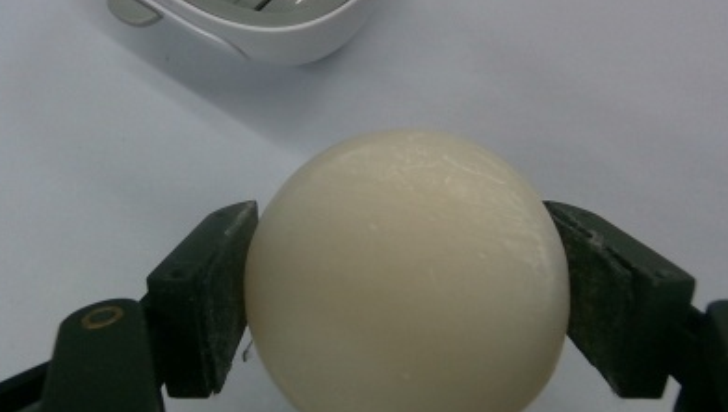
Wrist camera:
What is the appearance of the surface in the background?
A plain, pale white surface
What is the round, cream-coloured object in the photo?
It appears to be a smooth ball with light scuff marks.
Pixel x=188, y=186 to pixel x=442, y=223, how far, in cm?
13.1
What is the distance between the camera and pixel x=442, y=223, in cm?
7.6
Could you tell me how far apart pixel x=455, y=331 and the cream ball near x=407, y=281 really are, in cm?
1.3
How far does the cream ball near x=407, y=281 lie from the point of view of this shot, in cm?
7.6
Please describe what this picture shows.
A gripper with dark jaws holds a smooth cream ball above a pale surface, with part of a white and grey object visible at the top edge.
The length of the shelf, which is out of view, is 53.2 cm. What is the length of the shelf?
53.2 cm
